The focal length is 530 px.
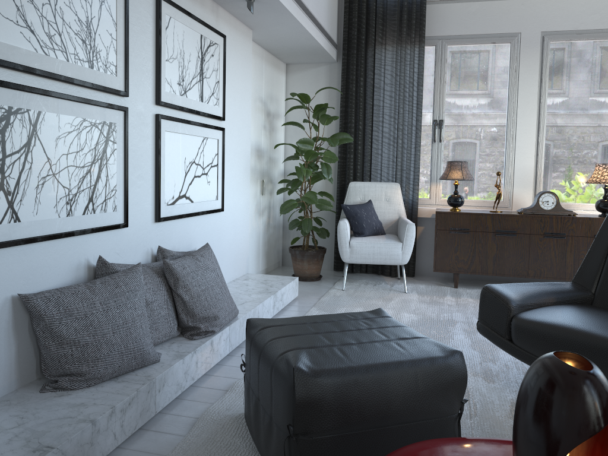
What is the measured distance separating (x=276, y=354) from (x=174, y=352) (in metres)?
0.75

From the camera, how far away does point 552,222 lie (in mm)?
3923

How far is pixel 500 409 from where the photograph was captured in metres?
2.01

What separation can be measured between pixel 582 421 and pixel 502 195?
3.95 meters

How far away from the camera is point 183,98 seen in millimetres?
2757

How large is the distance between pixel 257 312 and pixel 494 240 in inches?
82.0

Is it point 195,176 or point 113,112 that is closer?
point 113,112

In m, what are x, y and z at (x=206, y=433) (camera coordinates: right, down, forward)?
(-0.33, 0.77, 1.78)

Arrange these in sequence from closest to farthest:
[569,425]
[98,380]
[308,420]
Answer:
[569,425]
[308,420]
[98,380]

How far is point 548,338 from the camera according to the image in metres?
1.92

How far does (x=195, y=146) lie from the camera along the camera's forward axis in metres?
2.91

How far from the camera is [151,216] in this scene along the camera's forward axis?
252cm

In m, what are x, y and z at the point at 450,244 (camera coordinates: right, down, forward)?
(1.15, 0.30, 4.12)

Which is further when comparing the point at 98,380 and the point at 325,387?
the point at 98,380

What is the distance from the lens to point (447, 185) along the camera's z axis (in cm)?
460

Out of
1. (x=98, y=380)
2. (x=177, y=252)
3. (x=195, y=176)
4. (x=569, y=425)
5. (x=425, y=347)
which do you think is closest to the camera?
(x=569, y=425)

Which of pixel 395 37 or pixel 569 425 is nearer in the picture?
pixel 569 425

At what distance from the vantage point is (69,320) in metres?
1.77

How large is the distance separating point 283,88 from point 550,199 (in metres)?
2.46

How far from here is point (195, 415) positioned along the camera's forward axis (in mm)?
1924

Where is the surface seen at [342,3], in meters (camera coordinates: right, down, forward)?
(0.34, -1.82, 4.72)

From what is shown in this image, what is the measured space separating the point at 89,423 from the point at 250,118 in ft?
8.47

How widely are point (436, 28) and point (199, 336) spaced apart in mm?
3441
